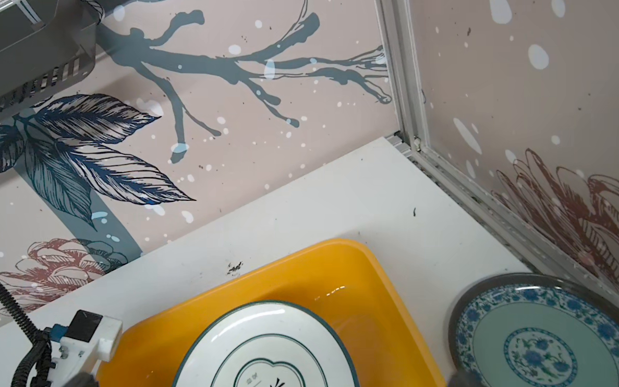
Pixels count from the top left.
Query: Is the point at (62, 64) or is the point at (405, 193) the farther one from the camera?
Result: The point at (405, 193).
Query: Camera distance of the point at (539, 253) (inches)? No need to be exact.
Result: About 19 inches.
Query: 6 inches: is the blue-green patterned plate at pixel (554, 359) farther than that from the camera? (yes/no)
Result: Yes.
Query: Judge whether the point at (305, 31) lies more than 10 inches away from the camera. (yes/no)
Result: Yes.
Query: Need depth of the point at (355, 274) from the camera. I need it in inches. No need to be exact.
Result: About 17 inches.
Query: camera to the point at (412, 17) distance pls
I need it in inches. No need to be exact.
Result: About 22 inches.
